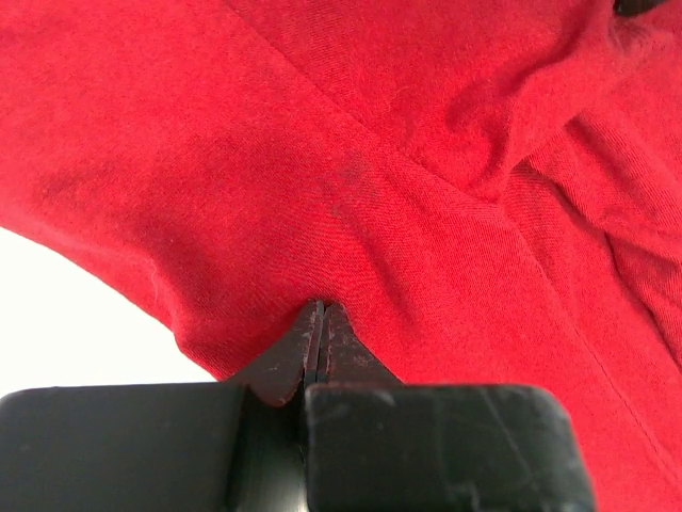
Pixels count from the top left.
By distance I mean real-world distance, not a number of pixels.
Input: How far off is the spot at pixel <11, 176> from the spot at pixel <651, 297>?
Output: Approximately 0.230 m.
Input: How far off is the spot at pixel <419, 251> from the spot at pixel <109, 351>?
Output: Approximately 0.114 m.
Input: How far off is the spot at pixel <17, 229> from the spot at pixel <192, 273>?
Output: Approximately 0.055 m.
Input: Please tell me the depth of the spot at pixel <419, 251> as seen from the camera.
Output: The camera is 0.145 m from the spot at pixel <419, 251>.
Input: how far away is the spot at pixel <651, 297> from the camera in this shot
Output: Maybe 0.168 m.
